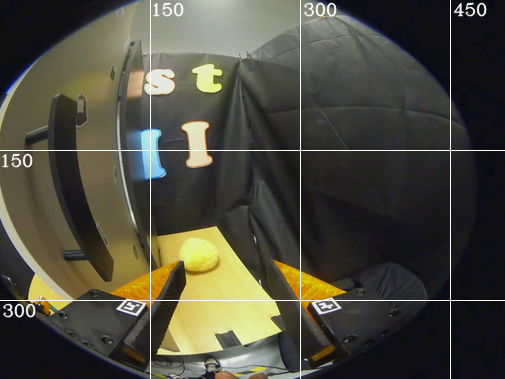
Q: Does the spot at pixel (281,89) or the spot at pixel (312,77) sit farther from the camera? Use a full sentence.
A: Of the spot at pixel (281,89) and the spot at pixel (312,77), the one farther from the camera is the spot at pixel (281,89).
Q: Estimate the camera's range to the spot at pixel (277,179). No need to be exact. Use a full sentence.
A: The range from the camera to the spot at pixel (277,179) is 32 inches.
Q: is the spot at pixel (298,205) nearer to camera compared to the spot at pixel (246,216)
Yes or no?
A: Yes
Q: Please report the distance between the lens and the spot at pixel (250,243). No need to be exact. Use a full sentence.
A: The camera is separated from the spot at pixel (250,243) by 41 inches.
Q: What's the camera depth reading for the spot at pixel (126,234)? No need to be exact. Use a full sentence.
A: The spot at pixel (126,234) has a depth from the camera of 10 inches.
